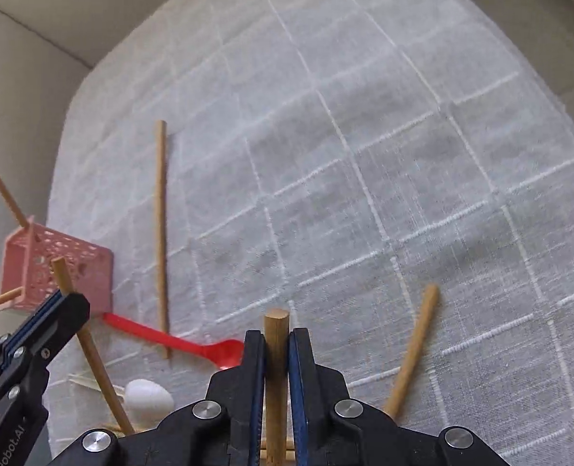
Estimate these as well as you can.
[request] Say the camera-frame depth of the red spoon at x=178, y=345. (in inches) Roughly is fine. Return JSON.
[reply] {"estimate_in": 10}
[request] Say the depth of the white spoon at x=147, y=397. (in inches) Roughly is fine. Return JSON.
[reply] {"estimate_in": 10}
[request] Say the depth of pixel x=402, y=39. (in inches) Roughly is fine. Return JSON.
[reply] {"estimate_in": 9}
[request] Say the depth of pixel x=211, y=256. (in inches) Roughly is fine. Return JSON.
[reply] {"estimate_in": 10}
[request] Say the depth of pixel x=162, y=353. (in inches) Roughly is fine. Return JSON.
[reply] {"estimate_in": 10}
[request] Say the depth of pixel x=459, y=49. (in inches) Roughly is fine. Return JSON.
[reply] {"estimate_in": 8}
